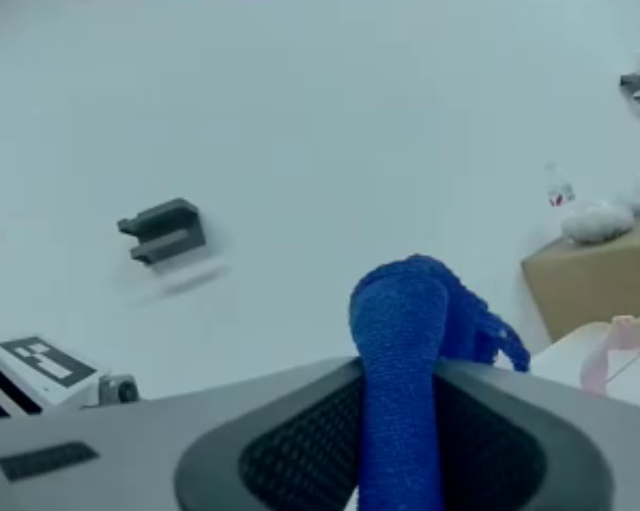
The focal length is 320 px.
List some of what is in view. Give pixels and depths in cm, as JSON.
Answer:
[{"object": "blue cloth", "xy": [396, 456], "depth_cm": 8.4}]

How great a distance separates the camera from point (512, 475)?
6.0cm

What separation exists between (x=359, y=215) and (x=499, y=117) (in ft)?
1.79

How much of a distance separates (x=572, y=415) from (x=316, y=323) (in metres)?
0.75

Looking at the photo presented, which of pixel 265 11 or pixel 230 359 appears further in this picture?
pixel 265 11

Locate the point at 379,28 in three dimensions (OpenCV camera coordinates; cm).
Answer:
(16.0, -72.9, 88.2)

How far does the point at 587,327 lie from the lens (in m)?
0.53

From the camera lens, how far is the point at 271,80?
875mm

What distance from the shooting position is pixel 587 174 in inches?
31.19

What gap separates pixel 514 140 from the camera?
2.678ft

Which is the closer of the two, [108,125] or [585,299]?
[585,299]

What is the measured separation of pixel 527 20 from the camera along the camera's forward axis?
2.854 ft

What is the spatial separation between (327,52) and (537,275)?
889 millimetres

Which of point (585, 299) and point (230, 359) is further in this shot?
point (230, 359)

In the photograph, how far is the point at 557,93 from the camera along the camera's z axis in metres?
0.83

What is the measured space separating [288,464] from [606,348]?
0.35 meters

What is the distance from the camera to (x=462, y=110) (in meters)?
0.83

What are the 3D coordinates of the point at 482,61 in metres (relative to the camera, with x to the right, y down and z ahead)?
(0.513, -0.641, 0.854)
